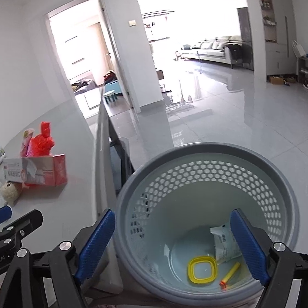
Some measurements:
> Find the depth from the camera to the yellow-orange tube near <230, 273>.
11 in.
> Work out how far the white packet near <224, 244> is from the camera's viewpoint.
13 in.
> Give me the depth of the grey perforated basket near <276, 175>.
8 in.
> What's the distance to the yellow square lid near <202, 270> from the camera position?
13 in.
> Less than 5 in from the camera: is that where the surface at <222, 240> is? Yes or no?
No.
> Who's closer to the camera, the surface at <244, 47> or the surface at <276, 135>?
The surface at <276, 135>.
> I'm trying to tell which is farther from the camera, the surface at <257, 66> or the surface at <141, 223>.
The surface at <257, 66>.
